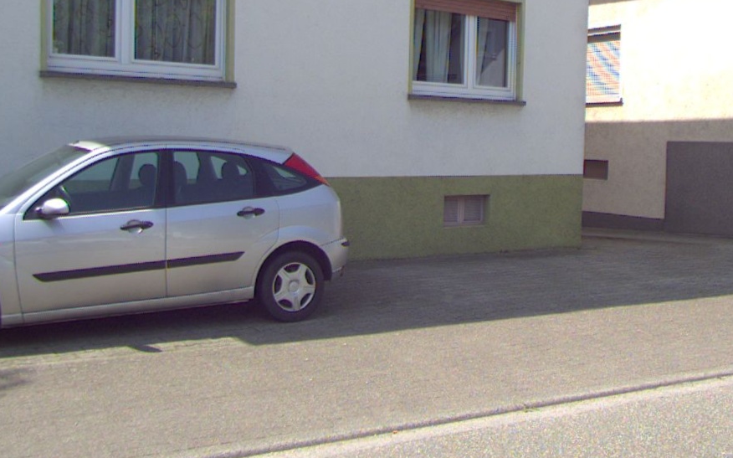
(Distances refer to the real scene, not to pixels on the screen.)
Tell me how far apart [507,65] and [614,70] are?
5747 millimetres

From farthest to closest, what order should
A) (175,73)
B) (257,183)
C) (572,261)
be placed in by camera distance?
1. (572,261)
2. (175,73)
3. (257,183)

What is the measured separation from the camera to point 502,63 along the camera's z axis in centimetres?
1121

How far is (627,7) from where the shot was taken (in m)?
15.8

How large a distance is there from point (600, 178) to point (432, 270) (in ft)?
28.1

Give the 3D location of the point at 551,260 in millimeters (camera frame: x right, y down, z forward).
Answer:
(2290, 370, 10256)

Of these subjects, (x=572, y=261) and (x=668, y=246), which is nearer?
(x=572, y=261)

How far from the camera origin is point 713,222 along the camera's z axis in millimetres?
14496

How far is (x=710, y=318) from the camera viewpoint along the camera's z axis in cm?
747

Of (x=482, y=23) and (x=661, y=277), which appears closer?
(x=661, y=277)

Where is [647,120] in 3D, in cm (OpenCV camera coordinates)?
(539, -201, 1560)

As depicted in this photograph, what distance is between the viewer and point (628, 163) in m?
16.0

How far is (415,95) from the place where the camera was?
10.2m

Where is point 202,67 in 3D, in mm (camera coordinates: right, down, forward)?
(-1759, -1675, 8793)

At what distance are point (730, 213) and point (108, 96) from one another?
10.8m

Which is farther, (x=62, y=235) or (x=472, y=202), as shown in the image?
(x=472, y=202)

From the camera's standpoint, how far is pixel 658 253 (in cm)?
1112

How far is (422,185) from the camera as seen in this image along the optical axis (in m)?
10.4

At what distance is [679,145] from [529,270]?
6.98 m

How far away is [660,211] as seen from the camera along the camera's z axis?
606 inches

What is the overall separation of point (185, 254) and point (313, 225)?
1.15 m

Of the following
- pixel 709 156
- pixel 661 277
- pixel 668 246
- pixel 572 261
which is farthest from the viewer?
pixel 709 156

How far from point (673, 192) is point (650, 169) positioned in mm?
641
